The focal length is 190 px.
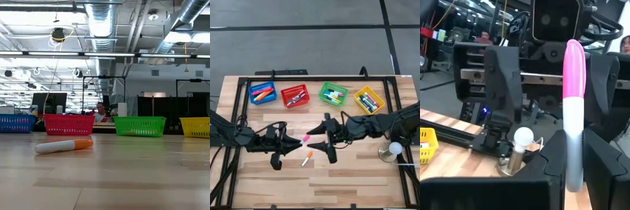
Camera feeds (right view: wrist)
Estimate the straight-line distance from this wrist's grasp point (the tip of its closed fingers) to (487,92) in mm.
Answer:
101

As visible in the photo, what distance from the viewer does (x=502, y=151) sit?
660 mm

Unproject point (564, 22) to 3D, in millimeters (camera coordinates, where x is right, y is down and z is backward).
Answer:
(39, -81, -183)

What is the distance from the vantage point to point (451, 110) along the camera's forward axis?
3040mm

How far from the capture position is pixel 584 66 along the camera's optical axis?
4.30 inches

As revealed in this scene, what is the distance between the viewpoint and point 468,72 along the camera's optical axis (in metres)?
0.188

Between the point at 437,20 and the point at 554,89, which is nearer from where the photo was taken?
the point at 554,89

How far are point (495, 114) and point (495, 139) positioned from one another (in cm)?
8.7

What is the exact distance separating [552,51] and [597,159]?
13.7 cm

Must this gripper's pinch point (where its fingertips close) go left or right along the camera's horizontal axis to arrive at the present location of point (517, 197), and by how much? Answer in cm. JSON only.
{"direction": "left", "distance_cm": 3.0}

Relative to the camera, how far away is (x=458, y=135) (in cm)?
71.3

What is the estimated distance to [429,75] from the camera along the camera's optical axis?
440.7cm

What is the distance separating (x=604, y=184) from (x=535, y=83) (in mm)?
139

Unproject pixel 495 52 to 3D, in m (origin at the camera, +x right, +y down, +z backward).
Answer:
(-0.023, -0.044, -0.163)

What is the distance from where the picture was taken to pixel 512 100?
0.403ft

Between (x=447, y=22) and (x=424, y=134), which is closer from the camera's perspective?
(x=424, y=134)

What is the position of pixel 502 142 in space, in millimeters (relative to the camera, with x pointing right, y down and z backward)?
(-77, 129, -680)

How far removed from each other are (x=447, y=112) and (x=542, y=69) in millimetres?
2992

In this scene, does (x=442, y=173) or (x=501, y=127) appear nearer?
(x=442, y=173)

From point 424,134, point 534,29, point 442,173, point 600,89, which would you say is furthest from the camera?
point 424,134

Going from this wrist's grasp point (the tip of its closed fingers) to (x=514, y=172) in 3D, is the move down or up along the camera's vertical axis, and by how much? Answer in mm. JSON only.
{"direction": "down", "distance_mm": 186}

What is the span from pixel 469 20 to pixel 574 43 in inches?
188.83

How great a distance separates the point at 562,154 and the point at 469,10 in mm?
4930

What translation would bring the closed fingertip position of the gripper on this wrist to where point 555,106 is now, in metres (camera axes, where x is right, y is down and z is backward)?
(0.005, -0.018, -0.100)

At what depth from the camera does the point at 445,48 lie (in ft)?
14.540

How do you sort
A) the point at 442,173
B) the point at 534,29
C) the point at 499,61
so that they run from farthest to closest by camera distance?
the point at 442,173 > the point at 534,29 > the point at 499,61

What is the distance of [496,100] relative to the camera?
0.176 meters
